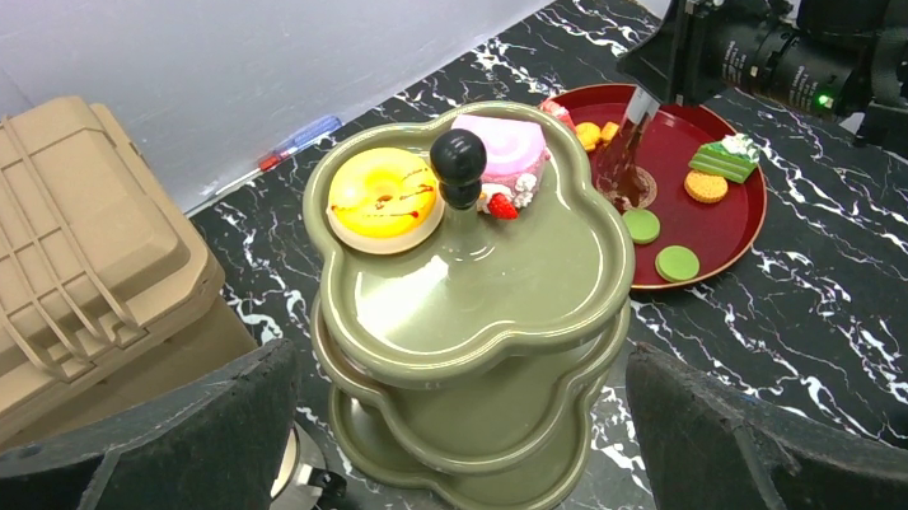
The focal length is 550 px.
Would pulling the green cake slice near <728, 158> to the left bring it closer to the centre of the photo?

Yes.

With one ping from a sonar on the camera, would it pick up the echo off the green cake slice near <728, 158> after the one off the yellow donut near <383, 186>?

Yes.

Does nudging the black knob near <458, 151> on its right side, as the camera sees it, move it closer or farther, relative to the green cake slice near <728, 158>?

Farther.

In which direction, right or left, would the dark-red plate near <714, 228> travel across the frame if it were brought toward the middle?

Left.

